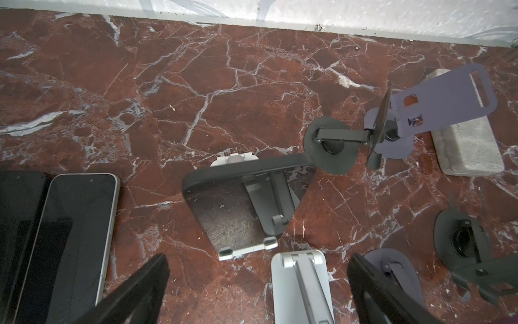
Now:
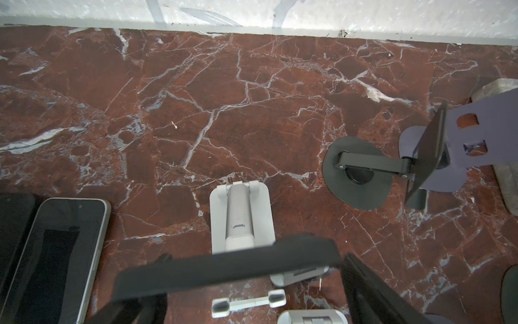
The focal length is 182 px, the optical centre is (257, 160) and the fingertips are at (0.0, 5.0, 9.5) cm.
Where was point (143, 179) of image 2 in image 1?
[147, 156]
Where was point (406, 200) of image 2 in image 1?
[367, 163]
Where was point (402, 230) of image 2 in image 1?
[365, 189]
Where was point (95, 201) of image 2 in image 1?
[105, 175]
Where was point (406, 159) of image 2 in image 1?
[367, 130]
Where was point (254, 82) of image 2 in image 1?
[242, 70]
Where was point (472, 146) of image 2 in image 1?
[413, 120]
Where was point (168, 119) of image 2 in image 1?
[166, 102]
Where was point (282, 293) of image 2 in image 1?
[274, 239]
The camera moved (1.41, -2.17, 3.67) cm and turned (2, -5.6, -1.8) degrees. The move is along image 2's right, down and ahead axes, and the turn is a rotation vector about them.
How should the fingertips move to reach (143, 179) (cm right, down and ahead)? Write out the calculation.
Same point in image 1: (147, 156)
Lens distortion: small
Corrected for the turn = (147, 156) rotated by (-2, 5.6, 1.8) degrees = (170, 159)
Shift in x = 170 − 143 = 27 px
Pixels from centre = 170 − 257 = -87 px
Depth = (focal length × move right − pixels from centre × move ahead) ÷ shift = (182 × 1.41 − (-87) × 3.67) ÷ 27 = (256.62 − (-319.29)) ÷ 27 = 575.91 ÷ 27 = 21.3 cm
Right of the camera ≈ -13.4 cm
Down from the camera ≈ 2.0 cm
From the fingertips = (right, down, depth) − fingertips = (-13.4, 2.0, 21.3) − (0.0, 5.0, 9.5) = (-13.4, -3.0, 11.8) cm
Would the fingertips close on that exact spot? no
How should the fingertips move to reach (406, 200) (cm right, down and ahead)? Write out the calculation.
Same point in image 1: (367, 163)
Lens distortion: small
Corrected for the turn = (367, 163) rotated by (-2, 5.6, 1.8) degrees = (393, 174)
Shift in y = 174 − 200 = -26 px
Pixels from centre = 174 − 160 = 14 px
Depth = (focal length × move down − pixels from centre × move ahead) ÷ shift = (182 × (-2.17) − 14 × 3.67) ÷ (-26) = (-394.94 − 51.38) ÷ (-26) = -446.32 ÷ (-26) = 17.2 cm
Right of the camera ≈ 14.1 cm
Down from the camera ≈ 3.5 cm
From the fingertips = (right, down, depth) − fingertips = (14.1, 3.5, 17.2) − (0.0, 5.0, 9.5) = (14.1, -1.5, 7.7) cm
Would the fingertips close on that exact spot? no
